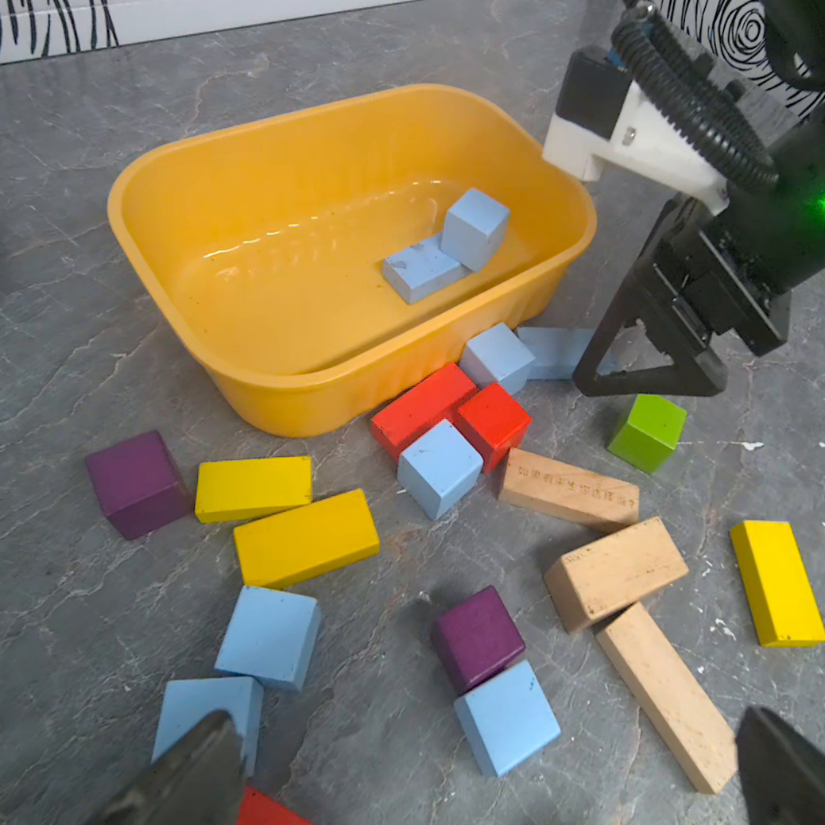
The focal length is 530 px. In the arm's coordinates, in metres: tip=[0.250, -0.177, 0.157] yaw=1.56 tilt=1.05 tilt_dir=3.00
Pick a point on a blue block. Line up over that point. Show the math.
Blue block: at (505, 713)
Going straight down, the gripper lands at: (405, 754)
Offset right in the image ≈ 0.036 m
Offset up in the image ≈ 0.012 m
Image right, in the arm's axes = (cos(yaw), sin(yaw)) = (cos(1.56), sin(1.56)) = (0.011, 1.000)
Image up, in the arm's axes = (-sin(yaw), cos(yaw)) = (-1.000, 0.011)
Move = offset right × image right + offset up × image up = 0.036 × (0.011, 1.000) + 0.012 × (-1.000, 0.011) = (-0.012, 0.036) m
Goal = tip + move = (0.250, -0.177) + (-0.012, 0.036) = (0.238, -0.141) m
Distance to move = √((-0.012)² + 0.036²) = 0.038 m
Lined up before moving (within 0.02 m)? 0.038 ≥ 0.02, so no
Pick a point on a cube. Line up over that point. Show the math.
Cube: at (134, 474)
Going straight down, the gripper lands at: (405, 754)
Offset right in the image ≈ -0.124 m
Offset up in the image ≈ 0.095 m
Image right, in the arm's axes = (cos(yaw), sin(yaw)) = (cos(1.56), sin(1.56)) = (0.011, 1.000)
Image up, in the arm's axes = (-sin(yaw), cos(yaw)) = (-1.000, 0.011)
Move = offset right × image right + offset up × image up = -0.124 × (0.011, 1.000) + 0.095 × (-1.000, 0.011) = (-0.096, -0.123) m
Goal = tip + move = (0.250, -0.177) + (-0.096, -0.123) = (0.154, -0.300) m
Distance to move = √((-0.096)² + (-0.123)²) = 0.156 m
Lined up before moving (within 0.02 m)? 0.156 ≥ 0.02, so no
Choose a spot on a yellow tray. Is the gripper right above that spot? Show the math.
Yellow tray: at (261, 216)
Going straight down, the gripper lands at: (405, 754)
Offset right in the image ≈ -0.111 m
Offset up in the image ≈ 0.270 m
Image right, in the arm's axes = (cos(yaw), sin(yaw)) = (cos(1.56), sin(1.56)) = (0.011, 1.000)
Image up, in the arm's axes = (-sin(yaw), cos(yaw)) = (-1.000, 0.011)
Move = offset right × image right + offset up × image up = -0.111 × (0.011, 1.000) + 0.270 × (-1.000, 0.011) = (-0.271, -0.108) m
Goal = tip + move = (0.250, -0.177) + (-0.271, -0.108) = (-0.021, -0.285) m
Distance to move = √((-0.271)² + (-0.108)²) = 0.292 m
Lined up (within 0.02 m)? 0.292 ≥ 0.02, so no
